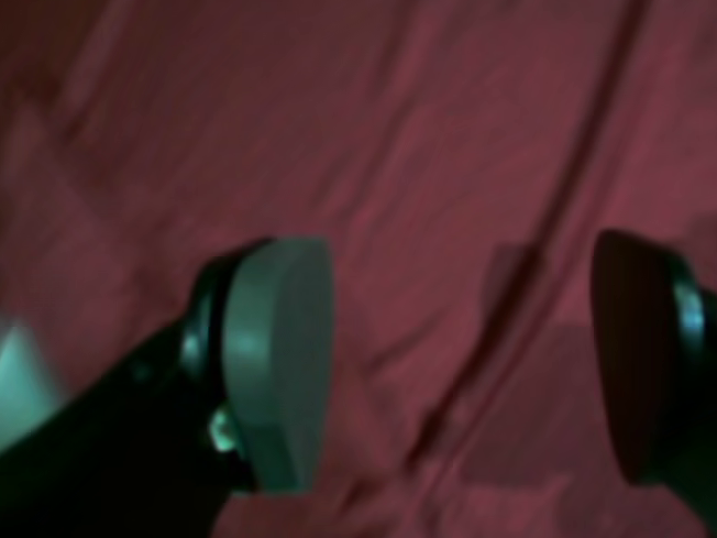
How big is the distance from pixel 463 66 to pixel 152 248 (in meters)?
0.162

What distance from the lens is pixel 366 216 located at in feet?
0.864

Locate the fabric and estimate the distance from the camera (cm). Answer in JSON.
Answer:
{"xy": [518, 123], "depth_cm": 25.0}

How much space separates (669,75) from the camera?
0.236 m

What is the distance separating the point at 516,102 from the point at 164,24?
0.554ft

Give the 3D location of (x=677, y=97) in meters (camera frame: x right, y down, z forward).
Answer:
(0.131, -0.071, 0.234)

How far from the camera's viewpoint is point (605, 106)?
24.0 cm

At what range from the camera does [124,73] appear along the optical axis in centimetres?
30.6

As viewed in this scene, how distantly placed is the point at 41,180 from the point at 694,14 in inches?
11.71

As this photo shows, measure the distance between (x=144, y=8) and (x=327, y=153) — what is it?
0.116 meters

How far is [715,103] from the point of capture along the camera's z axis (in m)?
0.230

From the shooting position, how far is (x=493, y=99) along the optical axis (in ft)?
0.836

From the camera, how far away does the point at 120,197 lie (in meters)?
0.300

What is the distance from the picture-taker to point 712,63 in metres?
0.233

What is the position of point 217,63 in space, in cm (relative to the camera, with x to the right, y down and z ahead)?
(-6.2, -9.3, 29.4)
